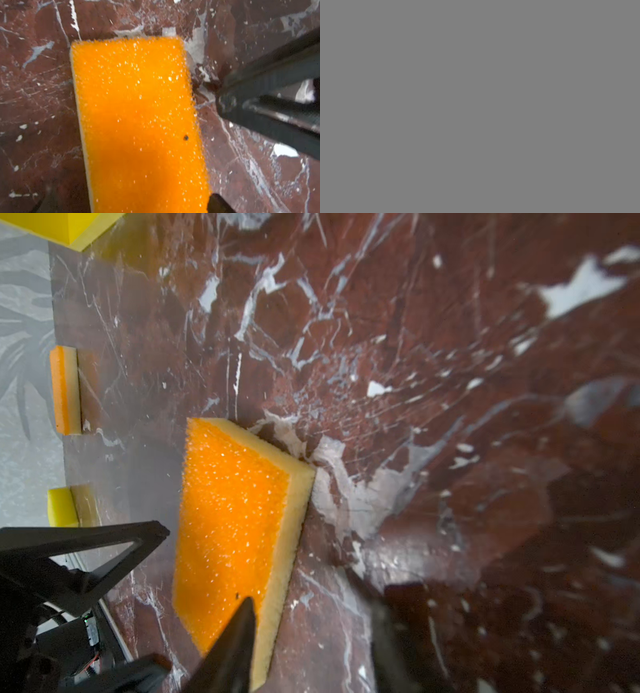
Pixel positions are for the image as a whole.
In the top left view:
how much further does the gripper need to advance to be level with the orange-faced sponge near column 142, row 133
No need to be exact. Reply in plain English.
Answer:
That'd be 3cm.
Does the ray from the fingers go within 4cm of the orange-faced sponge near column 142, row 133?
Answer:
yes
